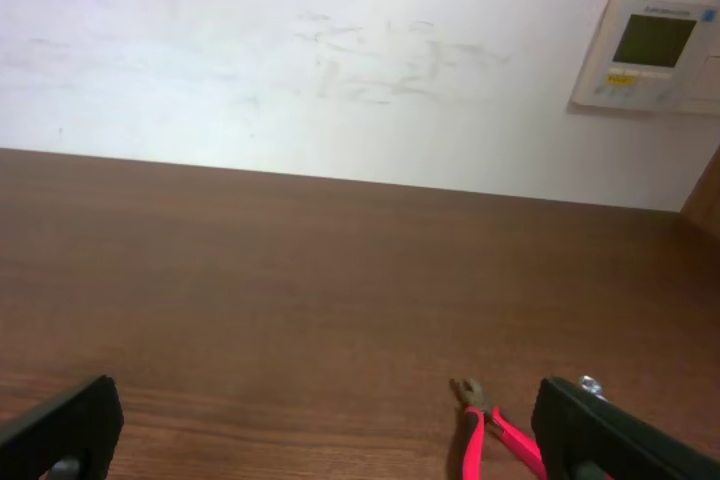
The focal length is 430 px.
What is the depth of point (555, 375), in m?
0.34
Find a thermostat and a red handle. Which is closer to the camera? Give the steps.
Thermostat: at (654, 39), depth ~ 51.8 cm
Red handle: at (518, 442), depth ~ 27.5 cm
Comparison: 27.5 < 51.8
Answer: red handle
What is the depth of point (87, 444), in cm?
8.3
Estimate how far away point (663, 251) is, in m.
0.54
